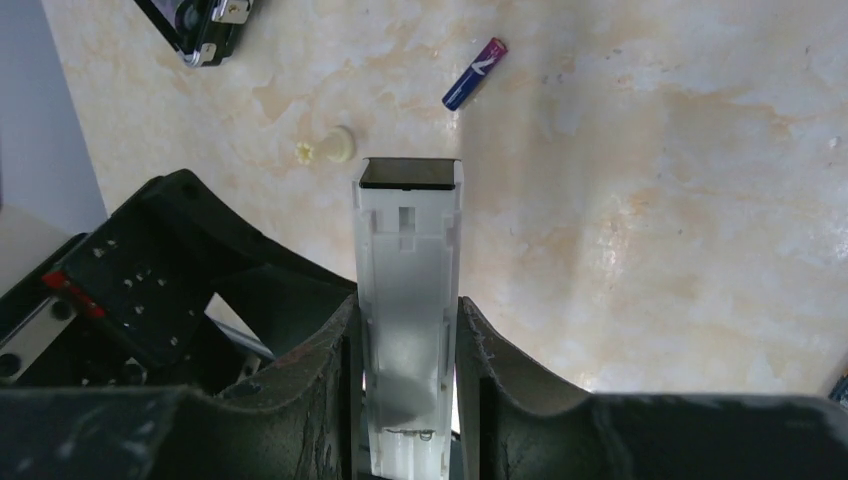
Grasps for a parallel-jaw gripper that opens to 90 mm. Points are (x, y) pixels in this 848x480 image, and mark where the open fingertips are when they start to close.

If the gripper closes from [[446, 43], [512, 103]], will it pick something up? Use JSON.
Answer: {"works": true}

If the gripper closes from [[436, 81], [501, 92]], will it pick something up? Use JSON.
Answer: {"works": false, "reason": "slips"}

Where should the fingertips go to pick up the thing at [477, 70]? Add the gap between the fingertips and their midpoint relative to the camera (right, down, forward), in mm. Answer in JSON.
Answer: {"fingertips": [[457, 54], [496, 98]], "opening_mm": 32, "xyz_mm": [28, -90, 233]}

